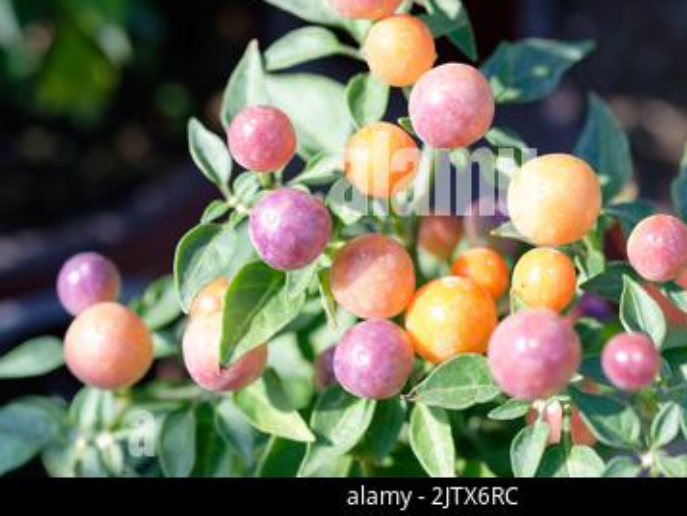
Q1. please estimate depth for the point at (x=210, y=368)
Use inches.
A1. 12.6 inches

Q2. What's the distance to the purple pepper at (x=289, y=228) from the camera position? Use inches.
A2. 11.8 inches

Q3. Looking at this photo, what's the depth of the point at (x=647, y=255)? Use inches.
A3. 12.2 inches

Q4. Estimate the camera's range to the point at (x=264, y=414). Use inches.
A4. 13.4 inches

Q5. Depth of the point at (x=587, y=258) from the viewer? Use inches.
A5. 13.1 inches

